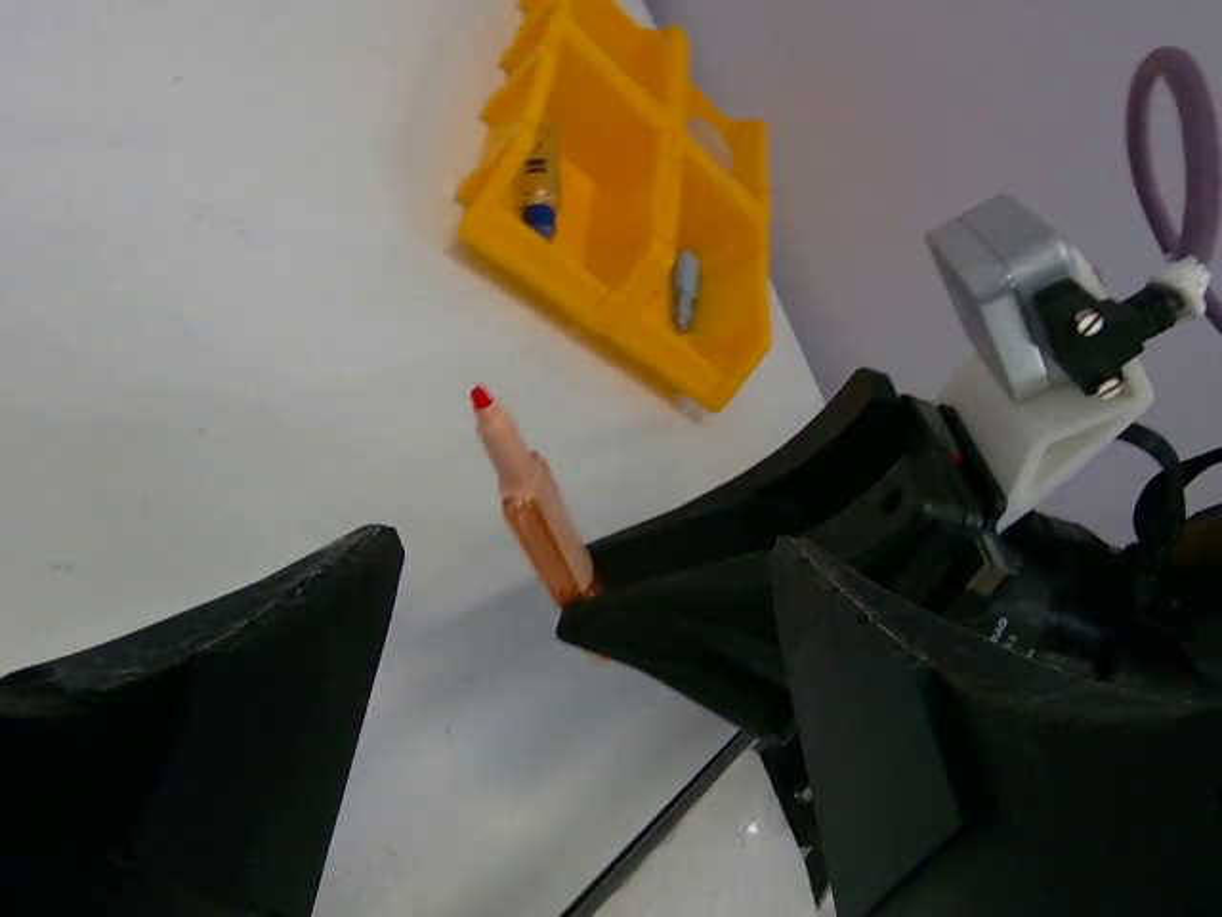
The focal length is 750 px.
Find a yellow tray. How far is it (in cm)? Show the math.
Pixel: (663, 176)
Endpoints: (499, 92), (767, 269)
Span in the image = √((767 - 499)² + (269 - 92)²) = 321 px
Real span ≈ 24.3 cm
Depth = focal length × real span / span in the image = 750 × 24.3 / 321 = 56.8 cm
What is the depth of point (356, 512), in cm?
36.6
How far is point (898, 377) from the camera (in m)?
0.762
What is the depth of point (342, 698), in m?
0.121
